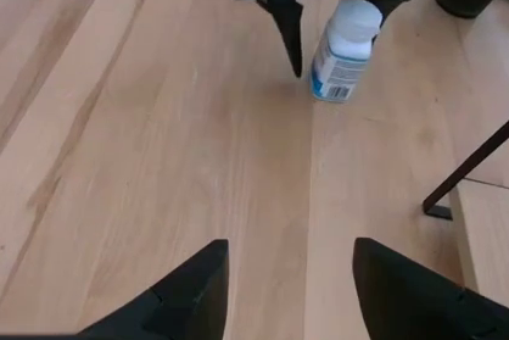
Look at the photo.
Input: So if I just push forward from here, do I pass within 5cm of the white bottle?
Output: no
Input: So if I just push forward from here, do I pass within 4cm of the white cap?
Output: no
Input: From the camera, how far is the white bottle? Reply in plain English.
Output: 34.0cm.
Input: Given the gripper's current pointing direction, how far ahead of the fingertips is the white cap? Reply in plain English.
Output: Around 25.4cm to go.
